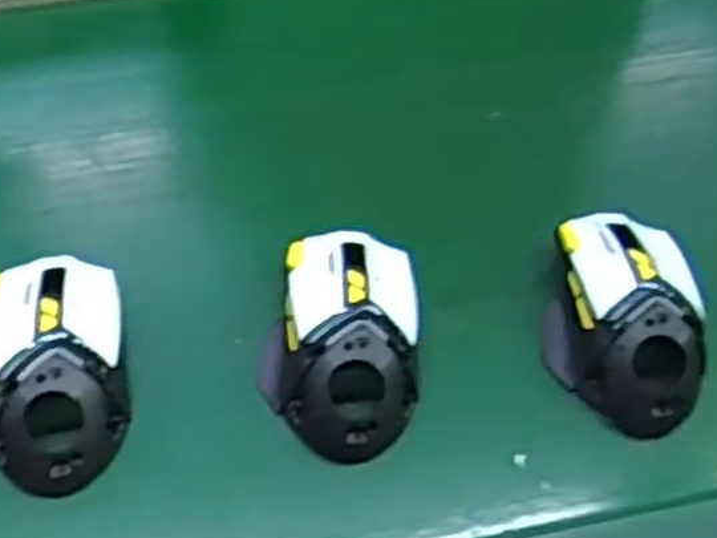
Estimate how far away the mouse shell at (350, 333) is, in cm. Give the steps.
Endpoints: (340, 230), (340, 464)
Physical size: about 11.3 cm
Size in the image = 464 - 230 = 234 px
Focal length: about 1020 px
Depth = focal length * physical size / size in the image = 1020 * 11.3 / 234 = 49.3 cm
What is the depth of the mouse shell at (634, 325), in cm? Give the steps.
Endpoints: (624, 214), (624, 435)
Physical size: about 10.9 cm
Size in the image = 435 - 214 = 221 px
Depth = focal length * physical size / size in the image = 1020 * 10.9 / 221 = 50.3 cm
